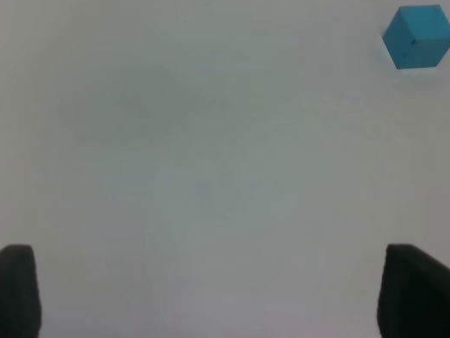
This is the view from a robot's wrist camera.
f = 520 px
[request] How far apart sideways are the gripper tips and the blue block at (419, 37), and in what direction?
[reply] Right 16.6 centimetres
[request] Along the gripper's forward direction, how far do the fingertips have left to the blue block at (419, 37)?
[reply] 29.5 centimetres
